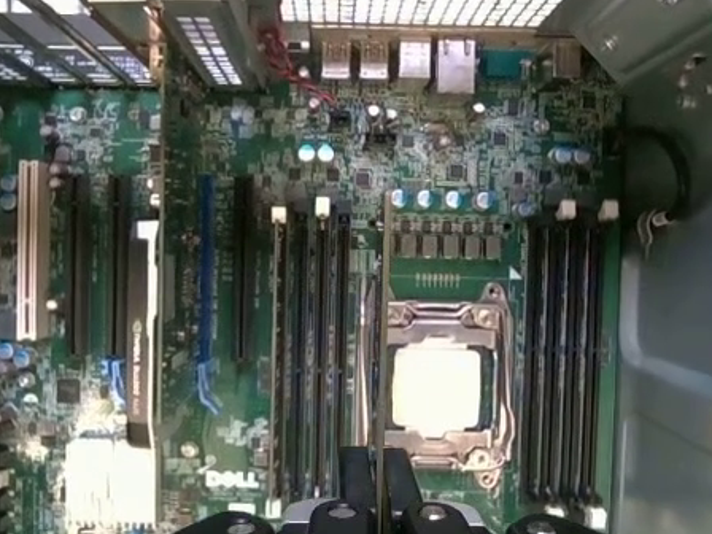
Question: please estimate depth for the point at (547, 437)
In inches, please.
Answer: Close to 12.2 inches.

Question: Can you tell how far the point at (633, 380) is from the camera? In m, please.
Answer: The point at (633, 380) sits about 0.306 metres away.

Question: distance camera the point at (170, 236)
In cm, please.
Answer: It's 24.4 centimetres away.

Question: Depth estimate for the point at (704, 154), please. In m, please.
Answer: I'd estimate 0.249 metres.

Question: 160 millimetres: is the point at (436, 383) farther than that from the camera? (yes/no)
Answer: yes

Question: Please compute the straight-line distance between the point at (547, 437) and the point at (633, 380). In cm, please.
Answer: That's roughly 4.9 centimetres.

